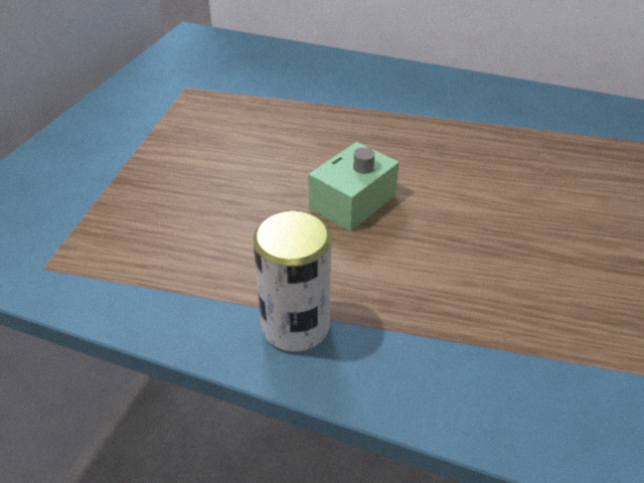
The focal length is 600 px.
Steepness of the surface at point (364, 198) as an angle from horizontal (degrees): 90°
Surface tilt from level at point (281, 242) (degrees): 0°
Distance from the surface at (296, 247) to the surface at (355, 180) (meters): 0.21 metres
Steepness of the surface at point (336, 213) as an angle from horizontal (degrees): 90°
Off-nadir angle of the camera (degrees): 47°
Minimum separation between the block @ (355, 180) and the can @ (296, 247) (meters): 0.12 metres
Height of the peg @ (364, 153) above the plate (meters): 0.02 metres
